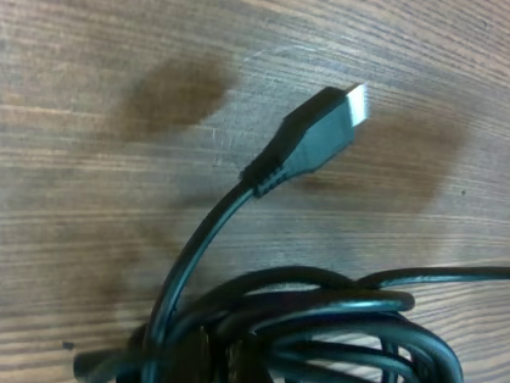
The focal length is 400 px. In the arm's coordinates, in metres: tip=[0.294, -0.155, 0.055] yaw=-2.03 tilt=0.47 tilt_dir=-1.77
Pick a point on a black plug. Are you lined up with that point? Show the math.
Black plug: at (313, 136)
Where the gripper would land: (174, 296)
Gap right in the image ≈ 0.046 m
Gap up in the image ≈ 0.045 m
Image right, in the arm's axes = (cos(yaw), sin(yaw)) = (cos(-2.03), sin(-2.03)) = (-0.443, -0.896)
Image up, in the arm's axes = (-sin(yaw), cos(yaw)) = (0.896, -0.443)
Move = gap right * image right + gap up * image up = 0.046 * (-0.443, -0.896) + 0.045 * (0.896, -0.443) = (0.020, -0.061) m
Target = tip + move = (0.294, -0.155) + (0.020, -0.061) = (0.314, -0.216) m
Length of the move = sqrt(0.020^2 + (-0.061)^2) = 0.064 m
Lined up (within 0.02 m)? 0.064 >= 0.02, so no
